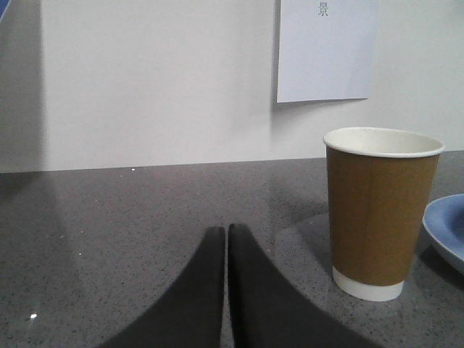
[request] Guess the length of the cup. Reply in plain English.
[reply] 5.8 in, roughly.
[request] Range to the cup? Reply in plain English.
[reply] It's 9.9 in away.
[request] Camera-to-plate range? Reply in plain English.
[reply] Its depth is about 15.9 in.
